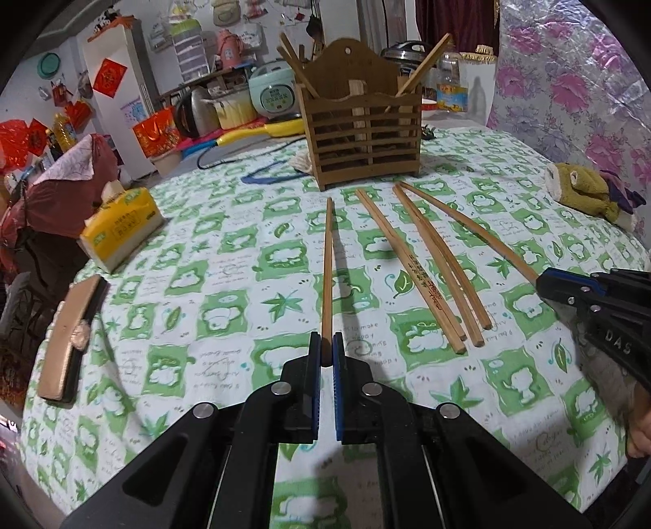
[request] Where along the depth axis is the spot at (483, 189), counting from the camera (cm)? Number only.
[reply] 26.8
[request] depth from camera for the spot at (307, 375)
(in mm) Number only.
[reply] 86
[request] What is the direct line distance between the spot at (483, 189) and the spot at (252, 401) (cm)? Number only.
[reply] 34.1
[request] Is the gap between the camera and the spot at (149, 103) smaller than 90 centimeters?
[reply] No
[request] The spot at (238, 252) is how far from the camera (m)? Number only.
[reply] 0.231
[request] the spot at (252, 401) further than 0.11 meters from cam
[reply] No
